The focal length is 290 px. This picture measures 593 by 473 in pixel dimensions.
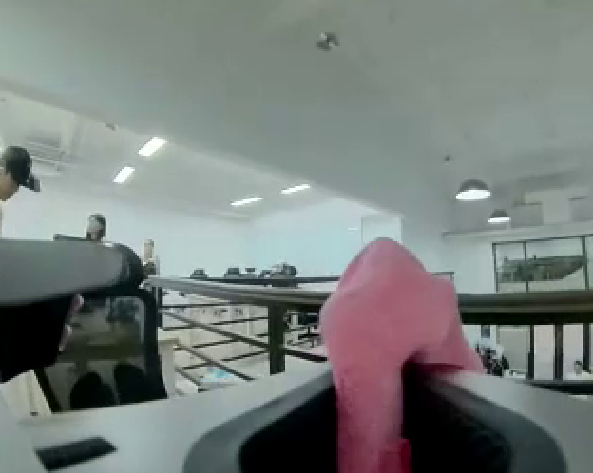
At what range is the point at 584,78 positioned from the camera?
2103 mm

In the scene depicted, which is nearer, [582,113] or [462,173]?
[582,113]

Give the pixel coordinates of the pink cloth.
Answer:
(382, 312)

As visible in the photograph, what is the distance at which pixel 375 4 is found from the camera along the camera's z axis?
7.287 ft

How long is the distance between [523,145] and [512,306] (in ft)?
16.226

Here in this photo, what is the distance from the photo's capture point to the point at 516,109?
304.9 cm

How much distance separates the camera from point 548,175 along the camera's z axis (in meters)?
4.379

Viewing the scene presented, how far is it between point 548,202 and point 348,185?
4395 mm

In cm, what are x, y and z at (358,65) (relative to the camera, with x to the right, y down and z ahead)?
(65.3, -206.8, 308.4)

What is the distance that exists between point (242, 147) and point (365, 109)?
1.989 m

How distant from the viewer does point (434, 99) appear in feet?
11.026

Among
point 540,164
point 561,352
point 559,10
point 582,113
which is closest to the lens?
point 559,10

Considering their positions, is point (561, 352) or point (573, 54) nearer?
point (573, 54)

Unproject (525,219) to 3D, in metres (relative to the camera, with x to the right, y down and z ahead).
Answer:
(5.058, -0.346, 5.069)

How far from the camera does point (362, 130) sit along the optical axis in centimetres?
395.1

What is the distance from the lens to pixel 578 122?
280.4 cm

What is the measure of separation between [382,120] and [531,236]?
15.630 feet

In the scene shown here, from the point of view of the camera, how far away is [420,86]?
319.4cm
